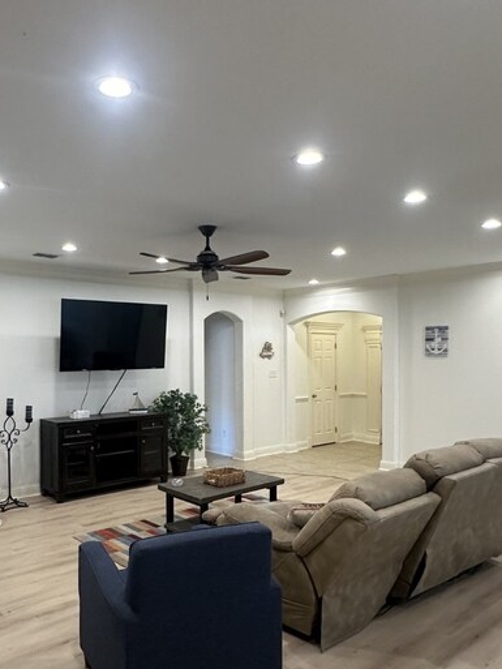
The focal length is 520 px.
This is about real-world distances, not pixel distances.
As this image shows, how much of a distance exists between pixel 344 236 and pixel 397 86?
272cm

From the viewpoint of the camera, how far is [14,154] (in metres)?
2.75

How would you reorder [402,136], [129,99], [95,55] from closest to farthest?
1. [95,55]
2. [129,99]
3. [402,136]

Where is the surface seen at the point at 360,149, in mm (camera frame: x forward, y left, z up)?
(2880, -554, 954)

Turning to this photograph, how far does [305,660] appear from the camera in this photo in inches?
108

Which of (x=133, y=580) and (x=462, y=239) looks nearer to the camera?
(x=133, y=580)

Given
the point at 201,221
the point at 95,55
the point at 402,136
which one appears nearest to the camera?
the point at 95,55

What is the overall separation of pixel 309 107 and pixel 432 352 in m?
5.49

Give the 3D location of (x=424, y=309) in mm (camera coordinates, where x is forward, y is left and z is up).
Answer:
(7365, -2289, 304)

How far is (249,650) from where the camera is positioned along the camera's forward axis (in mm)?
2228

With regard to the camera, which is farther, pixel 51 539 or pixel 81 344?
pixel 81 344

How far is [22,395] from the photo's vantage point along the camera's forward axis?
19.2 ft

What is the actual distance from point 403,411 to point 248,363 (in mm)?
2374

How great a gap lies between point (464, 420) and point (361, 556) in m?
4.77

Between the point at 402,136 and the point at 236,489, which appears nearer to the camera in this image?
the point at 402,136

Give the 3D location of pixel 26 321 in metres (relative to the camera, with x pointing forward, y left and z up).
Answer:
(5.92, 2.64, 0.14)

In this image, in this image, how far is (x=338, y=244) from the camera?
529cm

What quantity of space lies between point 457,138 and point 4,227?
3409 millimetres

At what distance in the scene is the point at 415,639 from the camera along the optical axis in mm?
3019

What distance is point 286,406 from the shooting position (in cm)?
882

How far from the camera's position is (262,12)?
5.66 feet

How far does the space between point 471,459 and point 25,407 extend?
4.66 m

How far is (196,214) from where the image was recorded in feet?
13.3
